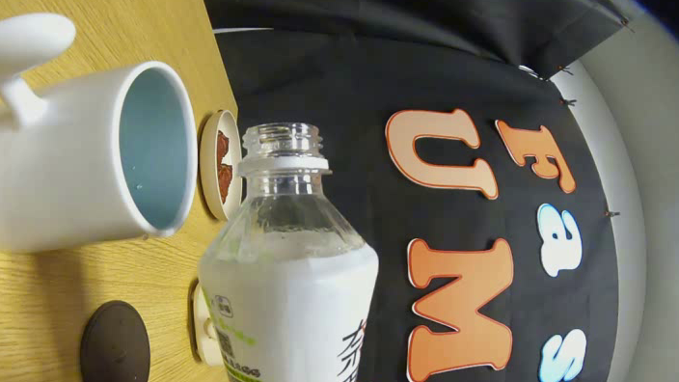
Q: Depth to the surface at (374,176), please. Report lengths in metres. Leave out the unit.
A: 0.701
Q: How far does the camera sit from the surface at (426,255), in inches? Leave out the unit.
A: 24.6
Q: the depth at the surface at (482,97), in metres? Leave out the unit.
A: 0.921
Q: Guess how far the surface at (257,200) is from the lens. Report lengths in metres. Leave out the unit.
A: 0.094
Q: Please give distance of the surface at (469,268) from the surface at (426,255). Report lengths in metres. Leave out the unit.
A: 0.110
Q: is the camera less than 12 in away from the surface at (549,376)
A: no
